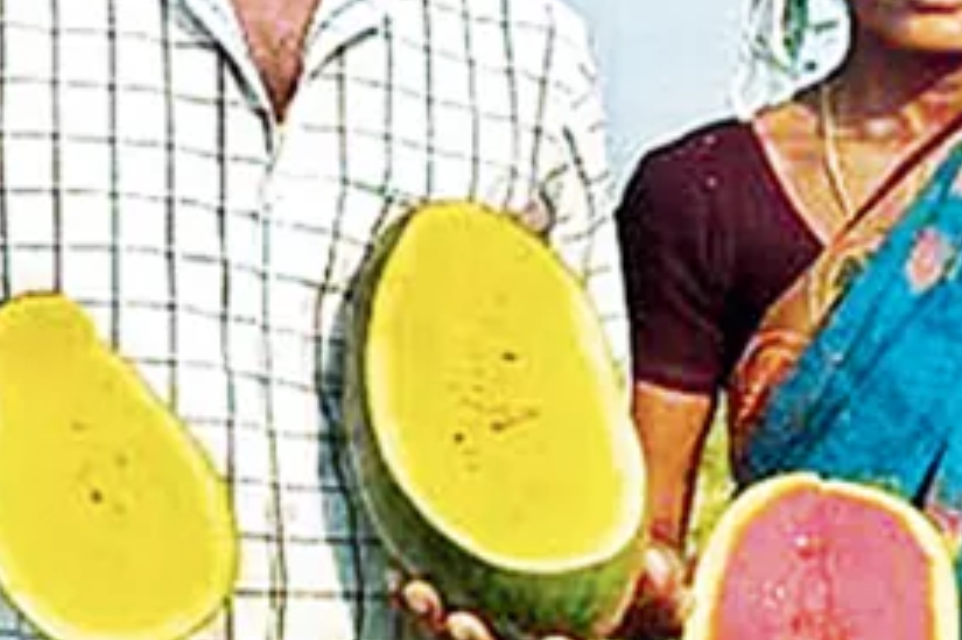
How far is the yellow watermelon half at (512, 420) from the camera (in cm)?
235.4
